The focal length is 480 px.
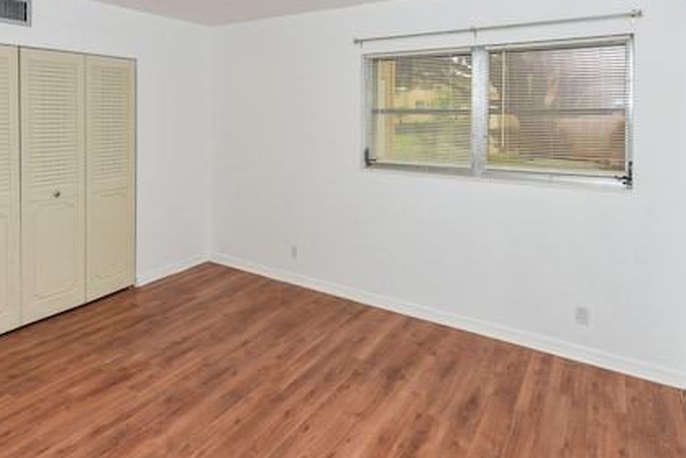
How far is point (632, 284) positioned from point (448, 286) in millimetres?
1151

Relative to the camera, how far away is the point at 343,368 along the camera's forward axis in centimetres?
307

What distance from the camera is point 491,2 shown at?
3.21m

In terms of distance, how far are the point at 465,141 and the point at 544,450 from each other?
2.01 meters

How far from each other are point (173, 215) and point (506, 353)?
3154 millimetres

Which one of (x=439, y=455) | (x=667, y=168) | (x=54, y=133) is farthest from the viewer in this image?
(x=54, y=133)

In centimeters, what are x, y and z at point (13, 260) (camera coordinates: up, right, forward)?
(-22, -237, 331)

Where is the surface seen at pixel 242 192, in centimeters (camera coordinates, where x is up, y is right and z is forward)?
(37, -103, 473)

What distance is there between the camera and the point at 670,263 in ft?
9.64

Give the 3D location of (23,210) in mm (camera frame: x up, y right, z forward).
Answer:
(133, -2323, 3319)

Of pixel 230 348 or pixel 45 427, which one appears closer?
pixel 45 427

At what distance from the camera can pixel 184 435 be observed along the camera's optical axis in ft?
7.76

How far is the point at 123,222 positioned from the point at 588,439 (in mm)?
3634

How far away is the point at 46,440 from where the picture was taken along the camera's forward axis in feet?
7.46

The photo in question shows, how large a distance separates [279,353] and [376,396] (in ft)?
2.44

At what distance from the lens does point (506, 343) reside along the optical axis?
136 inches

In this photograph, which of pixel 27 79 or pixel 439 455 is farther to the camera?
pixel 27 79

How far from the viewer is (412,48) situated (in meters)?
3.58

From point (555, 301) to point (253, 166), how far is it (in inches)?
111

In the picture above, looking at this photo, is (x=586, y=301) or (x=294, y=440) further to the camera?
(x=586, y=301)

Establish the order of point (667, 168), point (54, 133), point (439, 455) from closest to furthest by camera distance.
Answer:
point (439, 455), point (667, 168), point (54, 133)

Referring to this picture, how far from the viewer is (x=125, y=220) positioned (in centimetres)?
410

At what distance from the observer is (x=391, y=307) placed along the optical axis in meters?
3.98
